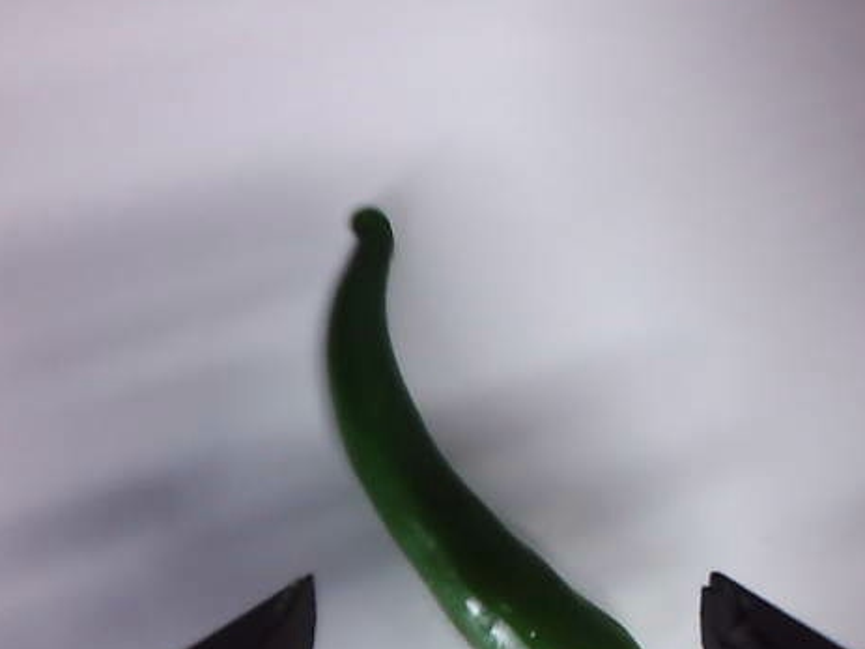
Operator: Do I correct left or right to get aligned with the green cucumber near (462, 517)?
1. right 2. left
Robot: 2.
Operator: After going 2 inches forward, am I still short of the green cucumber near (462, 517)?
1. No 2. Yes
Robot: 2.
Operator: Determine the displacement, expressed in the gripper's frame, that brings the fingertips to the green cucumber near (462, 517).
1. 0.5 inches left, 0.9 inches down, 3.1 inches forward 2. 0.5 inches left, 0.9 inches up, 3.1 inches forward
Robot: 1.
